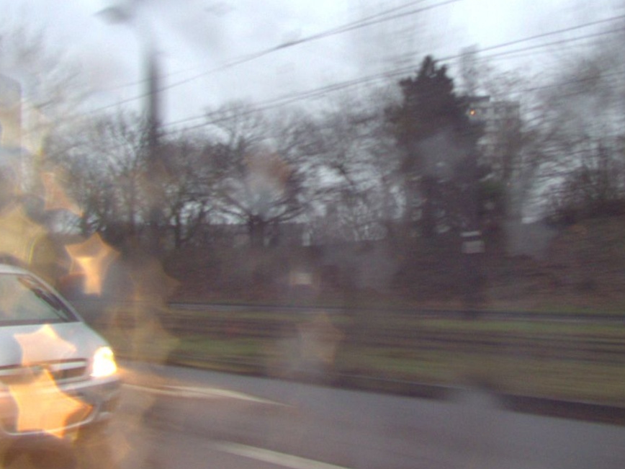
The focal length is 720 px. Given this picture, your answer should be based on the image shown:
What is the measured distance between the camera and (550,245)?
37974 millimetres

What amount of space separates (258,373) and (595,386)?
4.62 m

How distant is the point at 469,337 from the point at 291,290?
28.5 meters

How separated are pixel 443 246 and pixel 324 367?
33003mm

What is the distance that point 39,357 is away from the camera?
6.95m

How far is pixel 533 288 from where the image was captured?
3399 centimetres

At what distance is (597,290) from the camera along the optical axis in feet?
104

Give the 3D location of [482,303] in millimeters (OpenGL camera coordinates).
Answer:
(8100, -3198, -33850)

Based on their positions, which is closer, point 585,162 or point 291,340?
point 291,340

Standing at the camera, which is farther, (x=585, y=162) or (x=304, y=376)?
(x=585, y=162)

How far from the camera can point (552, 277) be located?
3473 cm

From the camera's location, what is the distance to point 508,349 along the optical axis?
1311 centimetres

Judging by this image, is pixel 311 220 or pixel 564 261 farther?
pixel 311 220

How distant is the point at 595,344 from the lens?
14.3 metres

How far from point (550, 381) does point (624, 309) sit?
76.0ft

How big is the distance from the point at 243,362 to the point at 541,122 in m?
23.5

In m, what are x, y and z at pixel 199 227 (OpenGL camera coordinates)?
(-9.80, 0.56, -63.05)

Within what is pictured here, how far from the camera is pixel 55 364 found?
711cm

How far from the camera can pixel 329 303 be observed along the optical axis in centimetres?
4021

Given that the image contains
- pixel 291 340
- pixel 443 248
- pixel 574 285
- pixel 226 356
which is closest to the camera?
pixel 226 356

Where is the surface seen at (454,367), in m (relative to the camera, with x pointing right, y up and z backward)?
(1.97, -1.77, -9.75)

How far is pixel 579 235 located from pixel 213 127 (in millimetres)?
22336

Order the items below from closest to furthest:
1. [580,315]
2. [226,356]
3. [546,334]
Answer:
[226,356]
[546,334]
[580,315]
